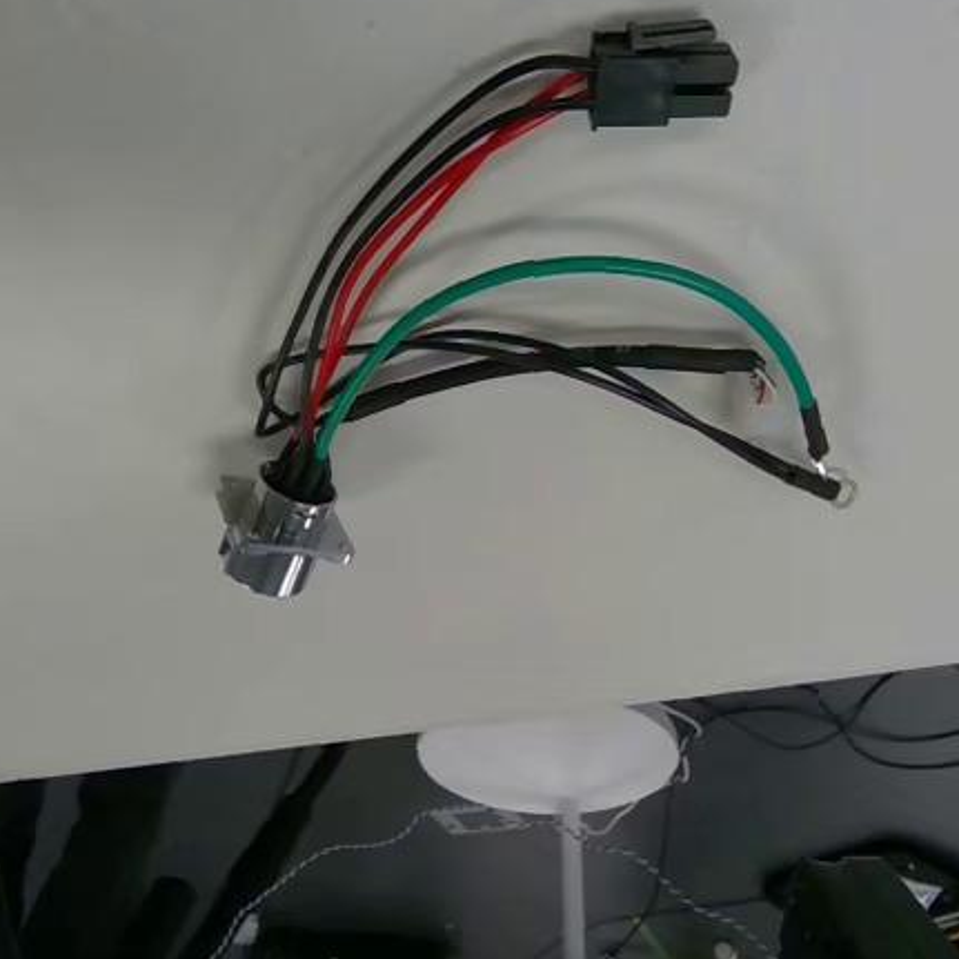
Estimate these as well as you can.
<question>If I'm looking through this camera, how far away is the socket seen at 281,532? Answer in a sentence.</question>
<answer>Looking through the camera, the socket seen at 281,532 is about 22.5 centimetres away.</answer>
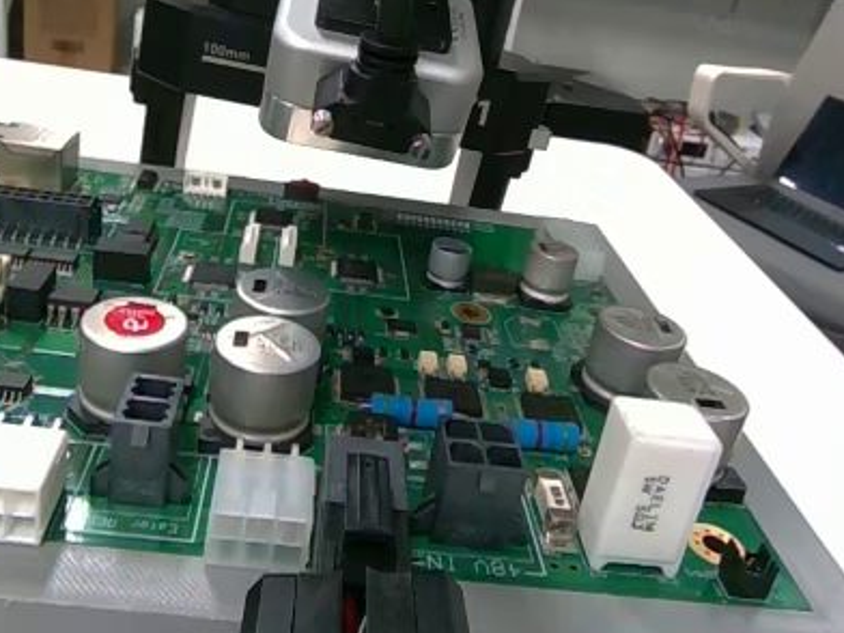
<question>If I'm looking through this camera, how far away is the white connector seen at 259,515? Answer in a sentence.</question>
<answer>Looking through the camera, the white connector seen at 259,515 is about 11.7 centimetres away.</answer>
